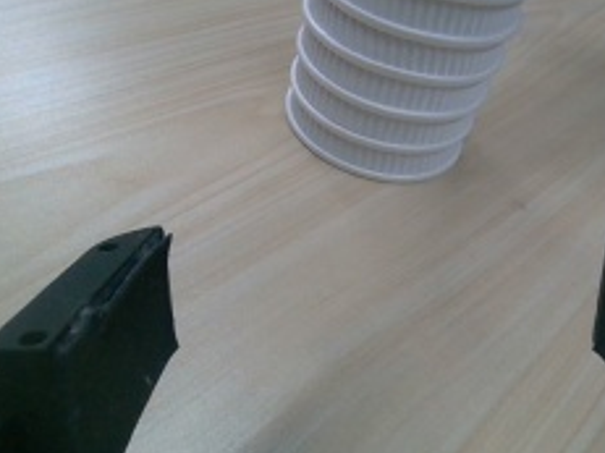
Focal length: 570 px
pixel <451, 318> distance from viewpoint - 184 millimetres
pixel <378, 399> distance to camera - 160 millimetres
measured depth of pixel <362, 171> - 220 millimetres
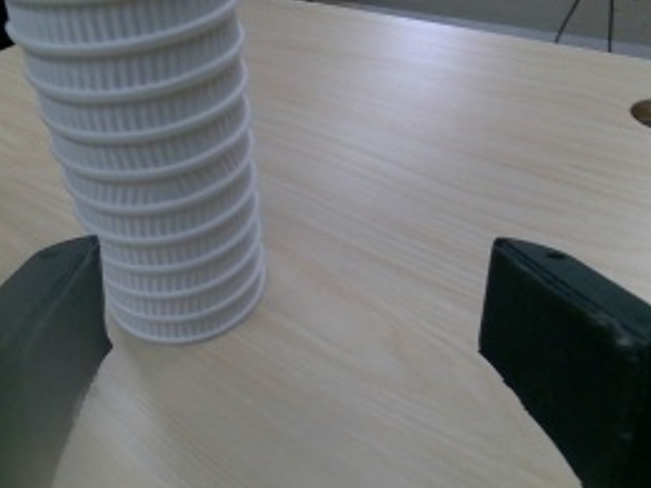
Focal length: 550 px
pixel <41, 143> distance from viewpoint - 369 millimetres
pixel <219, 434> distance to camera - 206 millimetres
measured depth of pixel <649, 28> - 1447 millimetres
